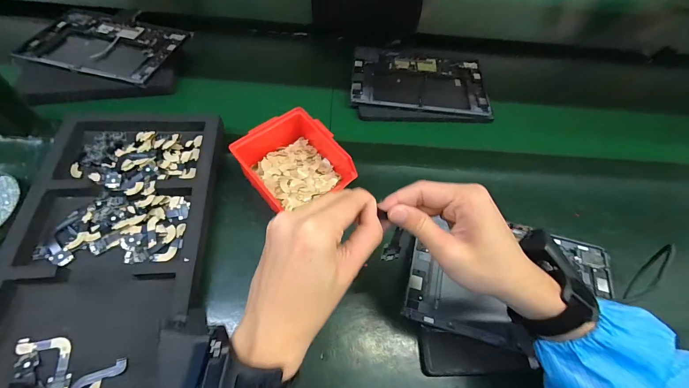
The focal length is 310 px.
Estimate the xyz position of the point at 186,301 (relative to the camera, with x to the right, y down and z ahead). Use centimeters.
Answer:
(-17.6, 12.0, 35.2)

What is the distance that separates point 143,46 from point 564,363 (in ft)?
2.523

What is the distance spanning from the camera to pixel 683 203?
1.945 ft

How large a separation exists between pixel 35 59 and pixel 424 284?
740 millimetres

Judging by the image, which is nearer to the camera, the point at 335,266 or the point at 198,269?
the point at 335,266

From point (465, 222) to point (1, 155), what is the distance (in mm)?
640

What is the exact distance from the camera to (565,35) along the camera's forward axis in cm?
118.1

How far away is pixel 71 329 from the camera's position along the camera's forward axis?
34.7 cm

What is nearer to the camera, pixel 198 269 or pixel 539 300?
pixel 539 300

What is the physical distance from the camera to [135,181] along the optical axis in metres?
0.434

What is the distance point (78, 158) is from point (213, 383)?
411mm

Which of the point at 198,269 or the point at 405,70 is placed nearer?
the point at 198,269

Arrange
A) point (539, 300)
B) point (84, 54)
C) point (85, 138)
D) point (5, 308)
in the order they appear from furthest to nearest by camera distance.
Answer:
1. point (84, 54)
2. point (85, 138)
3. point (5, 308)
4. point (539, 300)

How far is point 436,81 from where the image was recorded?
618mm

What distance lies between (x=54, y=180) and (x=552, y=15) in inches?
59.90

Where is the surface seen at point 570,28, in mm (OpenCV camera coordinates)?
(820, -600, 1142)

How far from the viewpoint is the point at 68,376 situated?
0.324m

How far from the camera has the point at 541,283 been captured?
255 mm

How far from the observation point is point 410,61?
622mm

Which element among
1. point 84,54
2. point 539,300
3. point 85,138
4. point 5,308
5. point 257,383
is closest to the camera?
point 257,383

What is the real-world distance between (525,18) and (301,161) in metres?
1.297

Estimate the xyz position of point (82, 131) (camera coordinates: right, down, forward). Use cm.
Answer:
(-38.2, -9.1, 45.9)

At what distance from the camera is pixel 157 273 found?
0.370m
